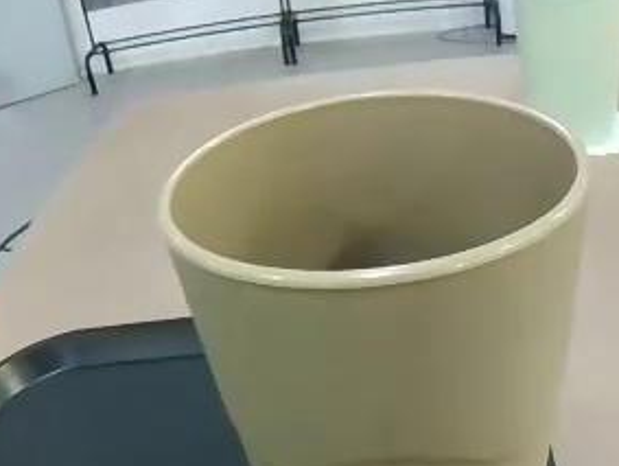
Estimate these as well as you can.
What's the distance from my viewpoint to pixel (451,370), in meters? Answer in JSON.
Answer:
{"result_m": 0.131}
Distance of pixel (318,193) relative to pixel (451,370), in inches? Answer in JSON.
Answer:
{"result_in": 3.2}
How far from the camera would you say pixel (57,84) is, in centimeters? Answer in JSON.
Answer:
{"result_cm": 402.2}
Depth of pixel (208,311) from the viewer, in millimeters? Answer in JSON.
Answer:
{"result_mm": 142}
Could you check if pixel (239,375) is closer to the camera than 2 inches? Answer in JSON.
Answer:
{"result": false}
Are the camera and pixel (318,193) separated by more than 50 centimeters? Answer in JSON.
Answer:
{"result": false}
